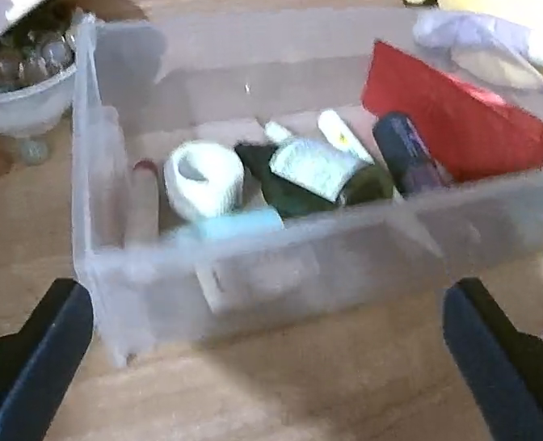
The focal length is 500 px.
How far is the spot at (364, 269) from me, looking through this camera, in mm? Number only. 206
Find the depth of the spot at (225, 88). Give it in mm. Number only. 301
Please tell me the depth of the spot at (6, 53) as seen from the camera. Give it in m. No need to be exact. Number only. 0.24
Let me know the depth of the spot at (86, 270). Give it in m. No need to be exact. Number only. 0.15
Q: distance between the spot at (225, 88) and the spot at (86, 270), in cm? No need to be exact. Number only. 19
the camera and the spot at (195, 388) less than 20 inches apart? Yes.
